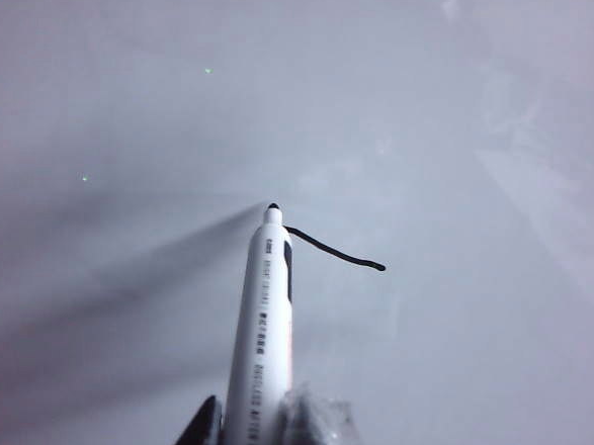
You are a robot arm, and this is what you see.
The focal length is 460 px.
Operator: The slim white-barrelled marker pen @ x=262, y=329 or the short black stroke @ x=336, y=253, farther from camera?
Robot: the short black stroke
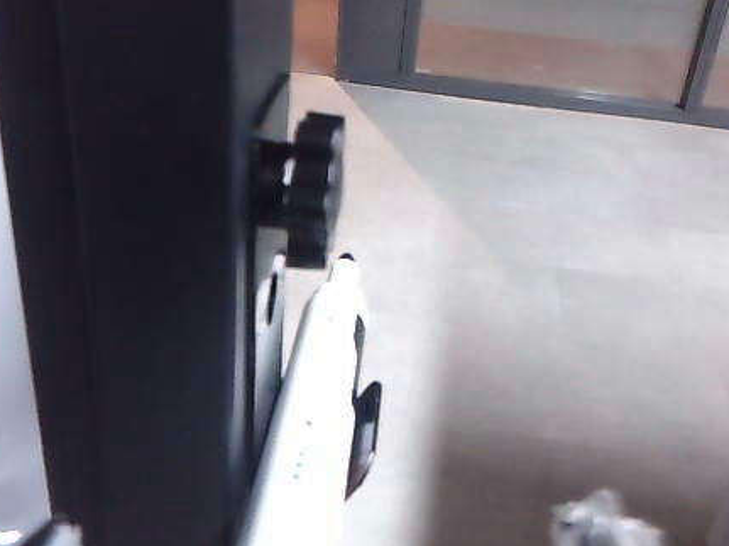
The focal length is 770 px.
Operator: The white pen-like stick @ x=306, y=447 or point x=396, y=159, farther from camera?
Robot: point x=396, y=159
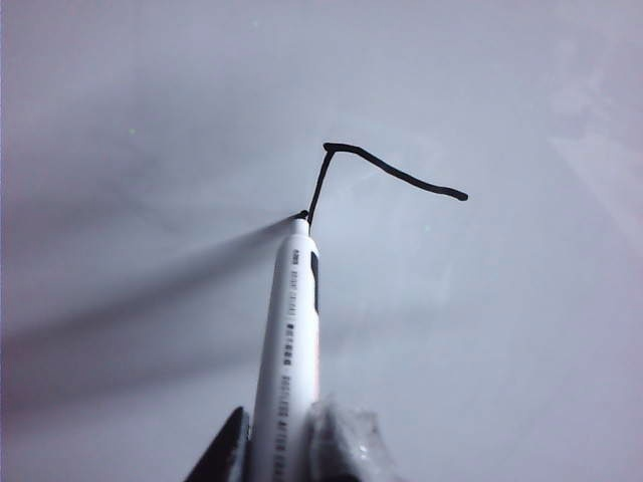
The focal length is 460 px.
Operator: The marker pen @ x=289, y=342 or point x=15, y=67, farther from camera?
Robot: point x=15, y=67
